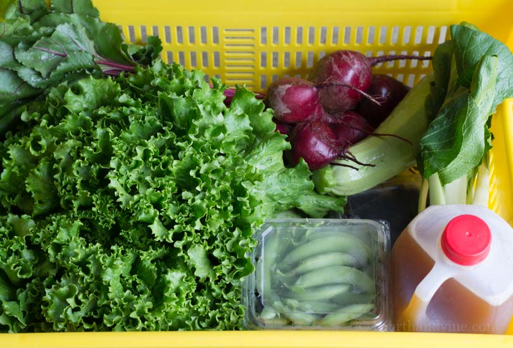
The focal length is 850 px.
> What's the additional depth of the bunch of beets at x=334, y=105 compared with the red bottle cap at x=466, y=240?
The bunch of beets at x=334, y=105 sits 18.9 centimeters further back.
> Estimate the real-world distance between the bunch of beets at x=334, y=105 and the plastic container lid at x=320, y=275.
Somewhere around 19.5 centimeters.
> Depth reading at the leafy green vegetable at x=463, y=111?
That's 71.8 centimeters.
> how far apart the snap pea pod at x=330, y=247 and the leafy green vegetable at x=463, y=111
About 16.1 centimeters.
